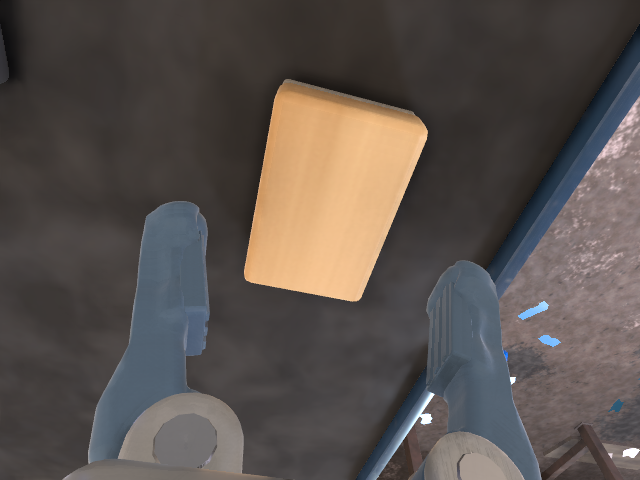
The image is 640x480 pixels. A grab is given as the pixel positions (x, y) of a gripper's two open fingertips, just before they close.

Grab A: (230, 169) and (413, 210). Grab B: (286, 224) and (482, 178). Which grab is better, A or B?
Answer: A

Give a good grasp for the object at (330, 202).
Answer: [[235, 172], [408, 211]]

